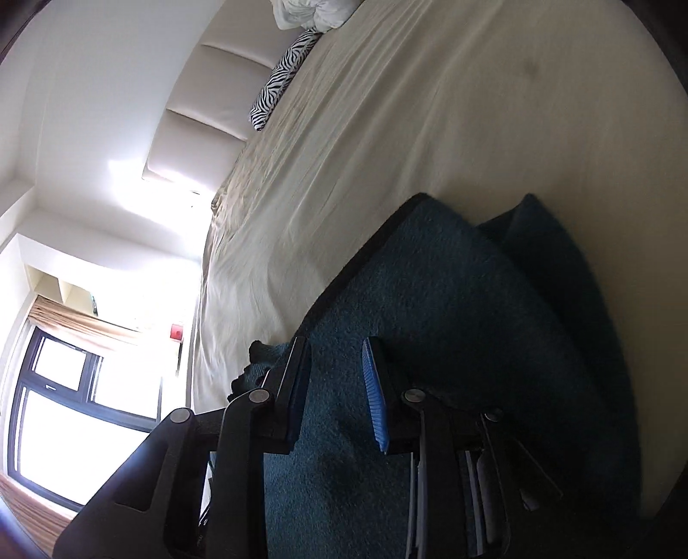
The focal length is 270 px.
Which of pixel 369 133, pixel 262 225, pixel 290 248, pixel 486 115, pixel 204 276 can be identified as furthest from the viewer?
pixel 204 276

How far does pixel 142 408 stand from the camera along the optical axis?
1633 millimetres

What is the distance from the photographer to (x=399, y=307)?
0.143 metres

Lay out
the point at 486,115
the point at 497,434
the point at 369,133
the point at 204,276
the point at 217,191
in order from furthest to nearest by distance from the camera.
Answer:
the point at 217,191
the point at 204,276
the point at 369,133
the point at 486,115
the point at 497,434

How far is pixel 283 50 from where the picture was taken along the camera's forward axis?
1.024 meters

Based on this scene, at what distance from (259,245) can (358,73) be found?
0.315 metres

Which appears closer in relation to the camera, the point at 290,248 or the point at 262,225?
the point at 290,248

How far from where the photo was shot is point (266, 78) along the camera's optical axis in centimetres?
115.0

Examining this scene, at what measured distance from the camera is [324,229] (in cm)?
23.8

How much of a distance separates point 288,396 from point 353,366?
0.074 meters

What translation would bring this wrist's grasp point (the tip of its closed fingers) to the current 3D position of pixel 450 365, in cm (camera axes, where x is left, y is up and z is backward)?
(-5.2, -0.7, 1.9)

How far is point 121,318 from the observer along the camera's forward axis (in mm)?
1782

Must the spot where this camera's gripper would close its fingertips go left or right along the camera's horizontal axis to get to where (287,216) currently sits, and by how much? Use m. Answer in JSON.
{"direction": "left", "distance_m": 0.067}

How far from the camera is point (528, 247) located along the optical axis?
0.092 meters

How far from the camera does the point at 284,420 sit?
0.072m

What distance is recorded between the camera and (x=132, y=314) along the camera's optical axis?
1.809 meters

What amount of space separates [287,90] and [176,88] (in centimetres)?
78.2

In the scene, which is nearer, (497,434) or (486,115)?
(497,434)

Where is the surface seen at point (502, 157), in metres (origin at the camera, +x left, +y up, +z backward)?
(-0.083, 0.058, -0.105)

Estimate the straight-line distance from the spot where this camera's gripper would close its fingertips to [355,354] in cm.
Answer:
2.9

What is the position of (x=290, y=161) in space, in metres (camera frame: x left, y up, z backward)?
(0.081, 0.194, -0.430)

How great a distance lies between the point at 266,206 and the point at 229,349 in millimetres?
261

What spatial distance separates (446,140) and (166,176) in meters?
1.903

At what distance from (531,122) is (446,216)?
73 mm

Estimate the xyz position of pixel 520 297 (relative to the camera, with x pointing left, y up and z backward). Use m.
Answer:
(-0.077, -0.011, -0.091)

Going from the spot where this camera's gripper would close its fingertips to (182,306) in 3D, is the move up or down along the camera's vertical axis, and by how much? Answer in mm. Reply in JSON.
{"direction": "down", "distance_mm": 259}

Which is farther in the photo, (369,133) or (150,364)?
(150,364)
